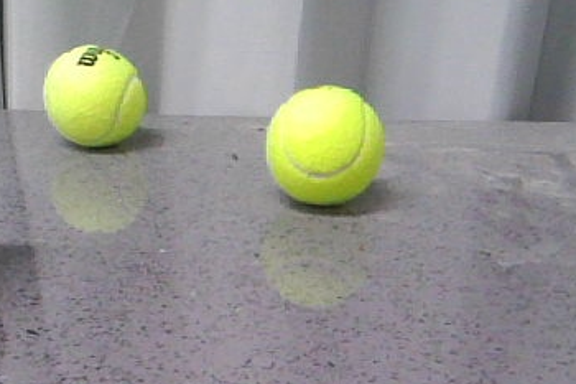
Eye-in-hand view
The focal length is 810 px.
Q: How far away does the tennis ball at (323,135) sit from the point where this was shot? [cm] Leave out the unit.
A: 43.7
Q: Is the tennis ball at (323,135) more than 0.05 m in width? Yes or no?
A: yes
